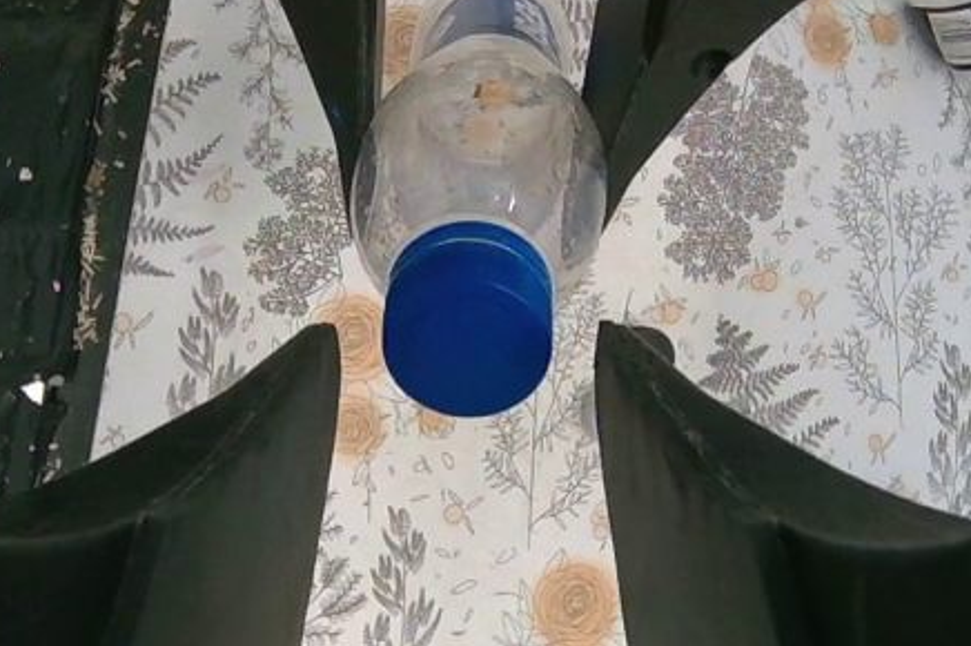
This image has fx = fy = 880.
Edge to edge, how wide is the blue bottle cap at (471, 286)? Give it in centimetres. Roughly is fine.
Around 3 centimetres, I'd say.
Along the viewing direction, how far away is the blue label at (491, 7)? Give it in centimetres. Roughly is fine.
The depth is 25 centimetres.
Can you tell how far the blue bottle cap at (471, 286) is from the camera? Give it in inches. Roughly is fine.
Close to 6 inches.
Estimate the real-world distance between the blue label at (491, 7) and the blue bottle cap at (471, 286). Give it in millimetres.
The distance is about 133 millimetres.
